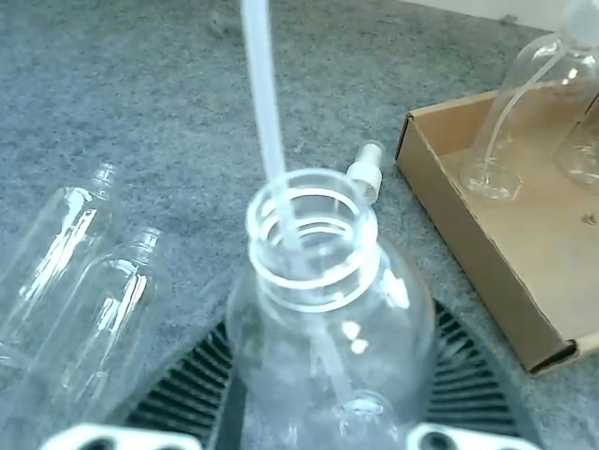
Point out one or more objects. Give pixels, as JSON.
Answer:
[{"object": "clear bottle", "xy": [328, 314]}]

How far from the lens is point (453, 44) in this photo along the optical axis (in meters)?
0.372

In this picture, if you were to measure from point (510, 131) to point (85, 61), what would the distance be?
1.066 ft

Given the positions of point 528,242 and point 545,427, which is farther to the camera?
point 528,242

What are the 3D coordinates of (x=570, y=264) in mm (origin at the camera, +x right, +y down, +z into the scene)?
(148, 22, 241)

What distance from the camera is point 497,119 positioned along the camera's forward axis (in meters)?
0.253

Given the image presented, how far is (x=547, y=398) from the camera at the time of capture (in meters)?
0.199

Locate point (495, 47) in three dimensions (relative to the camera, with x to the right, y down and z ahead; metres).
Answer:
(0.162, -0.156, 0.371)

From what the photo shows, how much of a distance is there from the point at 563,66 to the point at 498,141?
0.076 meters

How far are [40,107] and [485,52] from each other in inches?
14.11

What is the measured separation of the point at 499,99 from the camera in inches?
9.60

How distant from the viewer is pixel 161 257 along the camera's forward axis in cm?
23.8

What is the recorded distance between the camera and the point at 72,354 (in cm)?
20.4

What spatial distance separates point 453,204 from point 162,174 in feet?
0.591

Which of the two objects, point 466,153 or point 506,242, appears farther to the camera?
point 466,153

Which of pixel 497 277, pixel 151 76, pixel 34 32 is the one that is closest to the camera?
pixel 497 277

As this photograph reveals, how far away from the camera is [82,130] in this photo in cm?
29.5

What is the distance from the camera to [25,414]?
188 mm
